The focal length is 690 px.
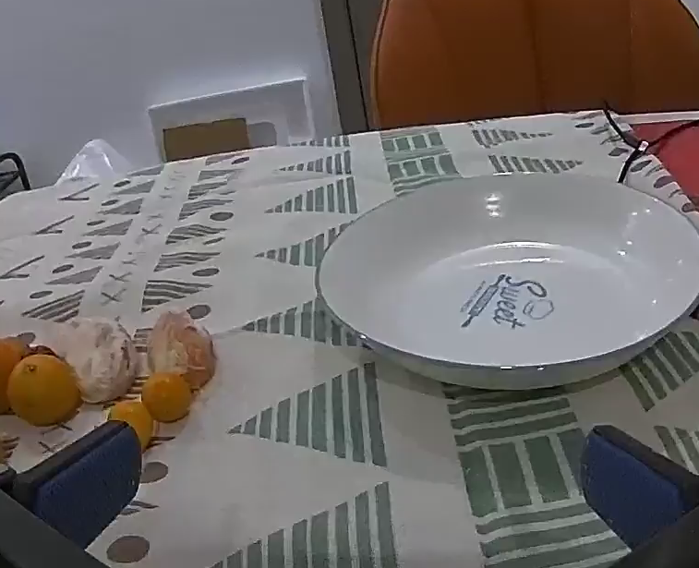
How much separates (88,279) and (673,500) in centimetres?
46.4

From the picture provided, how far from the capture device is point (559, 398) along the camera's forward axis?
0.310 metres

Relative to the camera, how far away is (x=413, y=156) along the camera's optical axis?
1.960 feet

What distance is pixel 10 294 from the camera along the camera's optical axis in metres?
0.491

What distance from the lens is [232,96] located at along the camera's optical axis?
186.9cm

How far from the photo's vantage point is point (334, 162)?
0.614m

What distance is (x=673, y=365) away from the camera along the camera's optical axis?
0.311 m

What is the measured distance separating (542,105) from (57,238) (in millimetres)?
666

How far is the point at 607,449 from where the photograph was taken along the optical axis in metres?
0.121

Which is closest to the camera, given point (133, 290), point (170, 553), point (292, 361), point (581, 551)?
point (581, 551)

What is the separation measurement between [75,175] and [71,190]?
1.196 meters

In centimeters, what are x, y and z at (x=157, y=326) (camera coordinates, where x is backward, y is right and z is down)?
(-40.3, -11.5, 2.6)

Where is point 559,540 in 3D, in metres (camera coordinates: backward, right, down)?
(-0.238, 0.078, 0.097)

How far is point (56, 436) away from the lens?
1.126ft

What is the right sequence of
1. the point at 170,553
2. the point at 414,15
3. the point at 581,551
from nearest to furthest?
1. the point at 581,551
2. the point at 170,553
3. the point at 414,15

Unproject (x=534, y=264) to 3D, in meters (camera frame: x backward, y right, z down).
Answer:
(-0.406, 0.111, -0.011)

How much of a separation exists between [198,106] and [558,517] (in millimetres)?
1810

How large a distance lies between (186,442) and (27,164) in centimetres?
199.1

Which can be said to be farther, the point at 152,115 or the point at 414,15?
the point at 152,115

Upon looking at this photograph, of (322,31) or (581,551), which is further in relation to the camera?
(322,31)

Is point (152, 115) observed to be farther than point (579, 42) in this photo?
Yes

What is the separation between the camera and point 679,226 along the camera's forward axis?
0.355 metres

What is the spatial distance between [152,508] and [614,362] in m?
0.211
